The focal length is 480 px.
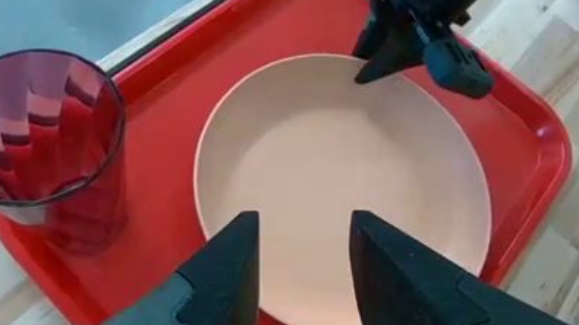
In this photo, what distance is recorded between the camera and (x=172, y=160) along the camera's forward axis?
1.333 ft

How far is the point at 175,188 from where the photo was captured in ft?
1.300

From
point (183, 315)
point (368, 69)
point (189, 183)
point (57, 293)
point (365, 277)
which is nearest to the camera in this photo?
point (183, 315)

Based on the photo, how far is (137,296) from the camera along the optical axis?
0.355 metres

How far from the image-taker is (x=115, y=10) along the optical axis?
58.02 inches

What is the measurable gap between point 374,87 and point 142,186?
0.232m

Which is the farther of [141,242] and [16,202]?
[141,242]

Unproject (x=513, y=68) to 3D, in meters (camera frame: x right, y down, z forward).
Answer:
(0.250, -0.106, 0.539)

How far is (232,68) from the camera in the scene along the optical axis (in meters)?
0.459

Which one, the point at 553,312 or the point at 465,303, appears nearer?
the point at 465,303

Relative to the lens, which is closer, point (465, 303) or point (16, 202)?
point (465, 303)

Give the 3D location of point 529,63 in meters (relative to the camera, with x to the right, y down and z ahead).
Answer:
(0.272, -0.113, 0.547)

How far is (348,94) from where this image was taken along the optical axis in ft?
1.498

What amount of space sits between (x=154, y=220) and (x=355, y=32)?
0.944 ft

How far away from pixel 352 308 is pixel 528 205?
20.3 cm

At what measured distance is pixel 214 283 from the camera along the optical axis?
0.070 metres

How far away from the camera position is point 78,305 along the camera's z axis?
327 mm

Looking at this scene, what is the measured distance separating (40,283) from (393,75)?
0.345m

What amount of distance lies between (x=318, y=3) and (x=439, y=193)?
0.796ft

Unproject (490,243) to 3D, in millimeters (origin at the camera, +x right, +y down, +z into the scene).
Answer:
(179, 73, 434)

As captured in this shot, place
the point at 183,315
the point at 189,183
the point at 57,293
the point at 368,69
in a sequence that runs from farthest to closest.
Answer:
1. the point at 368,69
2. the point at 189,183
3. the point at 57,293
4. the point at 183,315

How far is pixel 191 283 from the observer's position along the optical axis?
2.73 inches

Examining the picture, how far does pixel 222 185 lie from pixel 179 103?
0.300 ft
